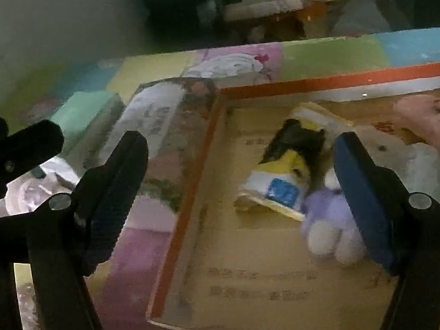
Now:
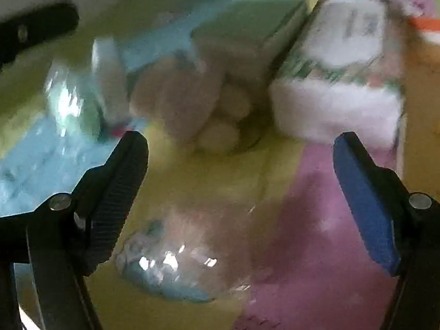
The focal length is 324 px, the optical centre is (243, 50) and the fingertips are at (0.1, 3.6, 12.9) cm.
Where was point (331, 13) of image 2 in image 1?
[131, 112]
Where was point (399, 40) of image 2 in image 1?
[189, 130]
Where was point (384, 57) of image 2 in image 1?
[157, 160]
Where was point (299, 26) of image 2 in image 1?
[107, 127]
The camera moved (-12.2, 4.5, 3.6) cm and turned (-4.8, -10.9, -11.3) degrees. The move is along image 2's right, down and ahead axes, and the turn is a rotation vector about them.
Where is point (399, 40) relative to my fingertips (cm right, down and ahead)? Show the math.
Match in image 1: (189, 130)
Lens distortion: too large to triangulate
Depth ≈ 21.9 cm
Right of the camera ≈ 11.5 cm
Down from the camera ≈ -0.8 cm
From the fingertips = (right, down, depth) - fingertips = (11.5, -0.8, 21.9) - (0.1, 3.6, 12.9) = (11.4, -4.4, 9.0) cm
Between the fingers? no
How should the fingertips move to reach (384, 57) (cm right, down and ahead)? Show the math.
Match in image 1: (157, 160)
Lens distortion: too large to triangulate
Depth ≈ 19.6 cm
Right of the camera ≈ 9.2 cm
Down from the camera ≈ 0.5 cm
From the fingertips = (right, down, depth) - fingertips = (9.2, 0.5, 19.6) - (0.1, 3.6, 12.9) = (9.1, -3.1, 6.7) cm
Between the fingers? no
